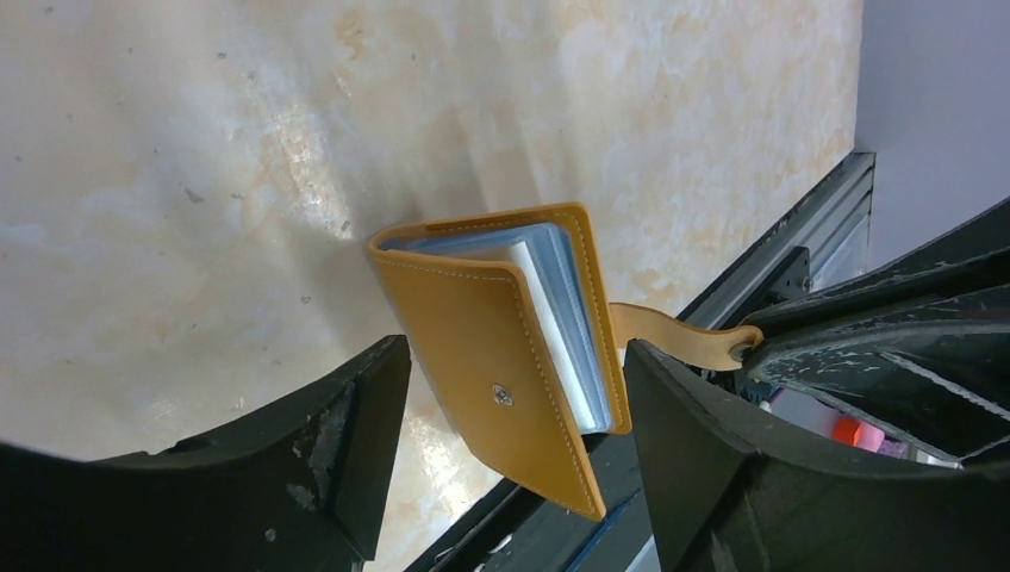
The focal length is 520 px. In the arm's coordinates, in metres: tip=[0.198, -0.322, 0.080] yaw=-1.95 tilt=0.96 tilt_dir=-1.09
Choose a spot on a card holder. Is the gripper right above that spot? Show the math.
Card holder: pixel (461, 297)
Spot straight below the gripper: (513, 352)
Offset right in the picture ≈ -0.007 m
Offset up in the picture ≈ 0.015 m
Picture right, in the arm's axes = (cos(yaw), sin(yaw)) = (cos(-1.95), sin(-1.95)) = (-0.370, -0.929)
Picture up, in the arm's axes = (-sin(yaw), cos(yaw)) = (0.929, -0.370)
Move = offset right · picture right + offset up · picture up = -0.007 · (-0.370, -0.929) + 0.015 · (0.929, -0.370) = (0.017, 0.001) m
Target = tip + move = (0.198, -0.322) + (0.017, 0.001) = (0.215, -0.321) m
Length of the move = √(0.017² + 0.001²) = 0.017 m
Lined up (within 0.02 m)? 0.017 < 0.02, so yes
